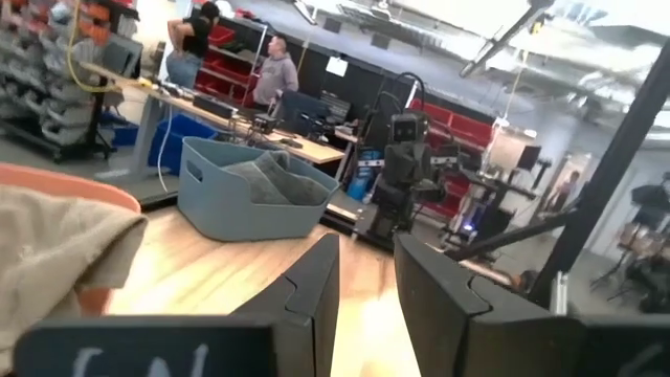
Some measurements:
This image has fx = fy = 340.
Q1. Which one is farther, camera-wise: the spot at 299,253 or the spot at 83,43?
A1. The spot at 83,43 lies farther out.

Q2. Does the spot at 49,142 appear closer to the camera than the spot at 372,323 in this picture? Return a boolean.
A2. false

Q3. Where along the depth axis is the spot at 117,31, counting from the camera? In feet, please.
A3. I'd estimate 8.0 ft.

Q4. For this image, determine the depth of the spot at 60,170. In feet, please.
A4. Close to 7.9 ft.

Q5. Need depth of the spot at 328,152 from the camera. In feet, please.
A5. About 8.1 ft from the camera.

